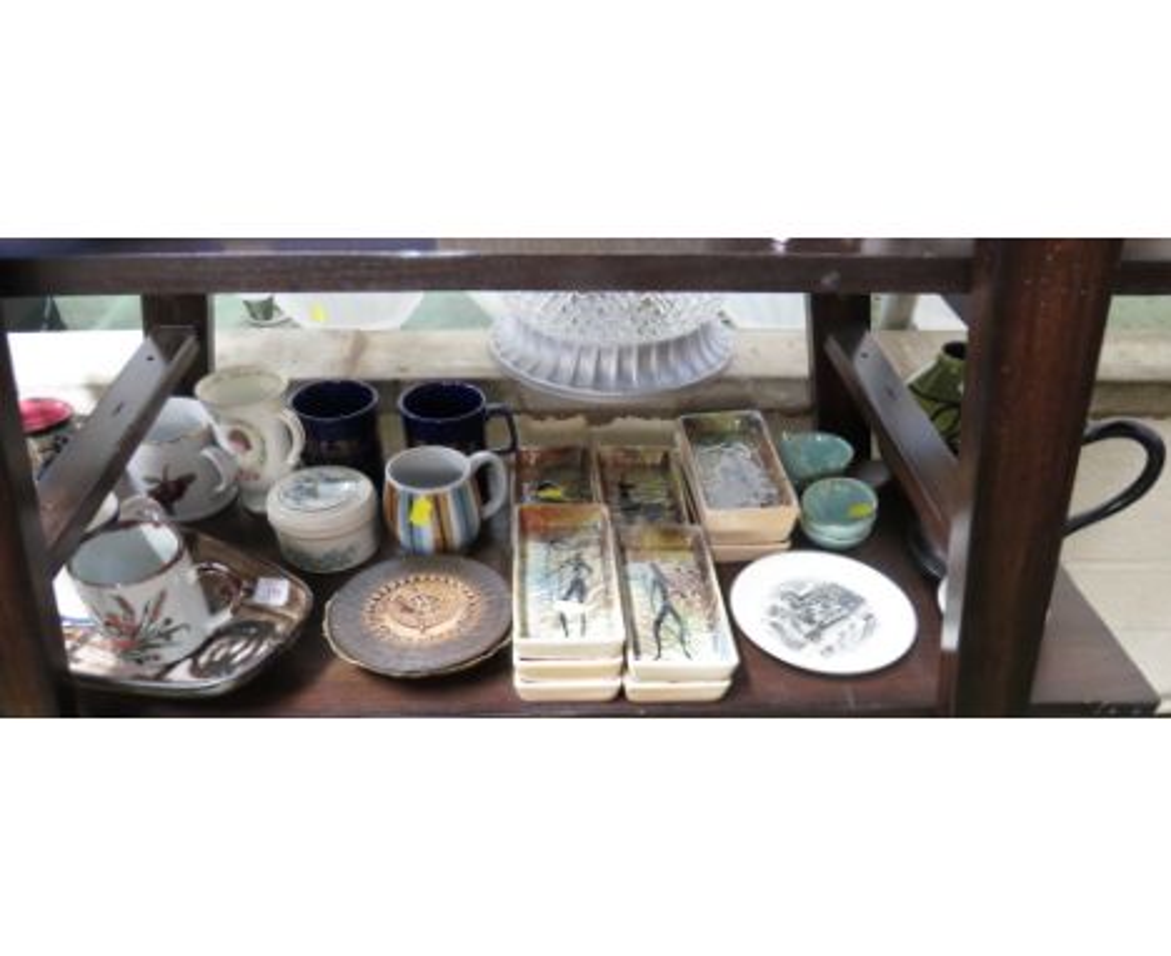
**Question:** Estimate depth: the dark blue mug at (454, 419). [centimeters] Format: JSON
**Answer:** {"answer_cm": 149}

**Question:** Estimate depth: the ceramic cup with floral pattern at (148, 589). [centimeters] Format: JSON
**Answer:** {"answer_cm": 128}

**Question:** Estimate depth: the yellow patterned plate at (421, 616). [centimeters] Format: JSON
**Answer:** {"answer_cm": 138}

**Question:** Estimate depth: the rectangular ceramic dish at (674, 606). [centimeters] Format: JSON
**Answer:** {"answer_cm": 138}

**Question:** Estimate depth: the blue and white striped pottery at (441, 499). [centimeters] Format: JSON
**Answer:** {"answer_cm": 142}

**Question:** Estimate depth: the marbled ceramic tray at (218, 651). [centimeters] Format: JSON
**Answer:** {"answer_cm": 133}

